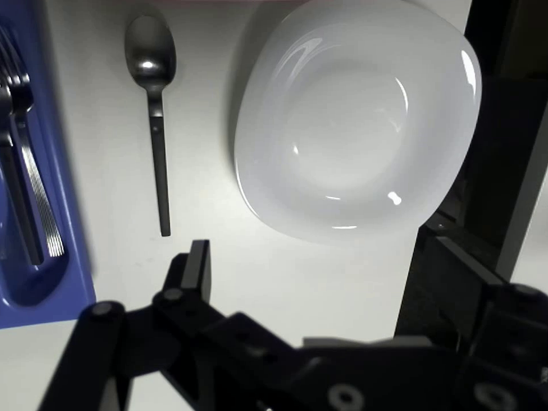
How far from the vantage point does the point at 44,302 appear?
322 mm

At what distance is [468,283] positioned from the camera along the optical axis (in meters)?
0.14

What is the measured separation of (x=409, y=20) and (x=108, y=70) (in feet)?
0.83

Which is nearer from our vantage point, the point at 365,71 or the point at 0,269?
the point at 0,269

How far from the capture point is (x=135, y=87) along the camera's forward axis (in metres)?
0.32

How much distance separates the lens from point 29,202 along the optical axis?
0.33m

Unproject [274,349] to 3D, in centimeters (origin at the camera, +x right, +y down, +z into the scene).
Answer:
(0.0, 3.2, 8.6)

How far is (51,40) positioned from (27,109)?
0.06 meters

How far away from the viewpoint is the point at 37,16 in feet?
0.95

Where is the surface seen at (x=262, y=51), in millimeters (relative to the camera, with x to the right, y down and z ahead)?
(-10, -121, 306)

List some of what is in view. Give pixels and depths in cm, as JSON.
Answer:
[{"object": "white plate", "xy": [348, 132], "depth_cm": 37.8}, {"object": "black-handled spoon", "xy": [157, 128], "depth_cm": 33.0}]

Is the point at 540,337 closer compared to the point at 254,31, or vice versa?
the point at 540,337

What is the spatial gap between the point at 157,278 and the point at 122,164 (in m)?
0.12

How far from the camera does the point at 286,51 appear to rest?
1.072 feet

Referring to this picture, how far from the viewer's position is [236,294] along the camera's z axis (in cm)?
41.5

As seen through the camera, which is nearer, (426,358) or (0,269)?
(426,358)

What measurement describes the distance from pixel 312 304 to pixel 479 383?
37.5cm

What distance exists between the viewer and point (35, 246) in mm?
337
